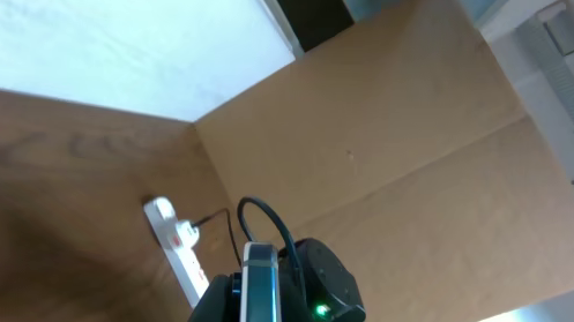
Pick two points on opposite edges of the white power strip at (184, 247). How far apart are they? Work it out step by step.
Physical size ≈ 6.1 cm
Edges: (166, 257), (196, 242)
Apparent size = √((196 − 166)² + (257 − 242)²) = 34 px
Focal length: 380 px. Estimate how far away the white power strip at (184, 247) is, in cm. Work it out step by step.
Distance from the camera = focal length × physical size ÷ apparent size = 380 × 6.1 ÷ 34 = 68.2 cm
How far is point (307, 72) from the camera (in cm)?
101.2
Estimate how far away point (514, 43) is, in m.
2.946
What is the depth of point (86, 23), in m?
0.478
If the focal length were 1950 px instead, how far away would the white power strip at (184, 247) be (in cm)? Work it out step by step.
Distance from the camera = focal length × physical size ÷ apparent size = 1950 × 6.1 ÷ 34 = 349.9 cm
